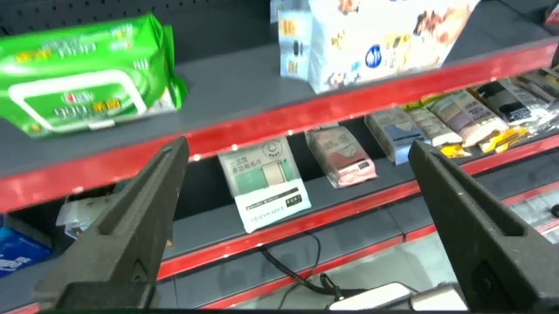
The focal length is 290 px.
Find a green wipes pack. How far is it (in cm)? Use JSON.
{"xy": [88, 78], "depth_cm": 30.5}
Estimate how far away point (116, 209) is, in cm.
8.4
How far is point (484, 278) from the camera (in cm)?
8.4
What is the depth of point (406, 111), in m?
0.947
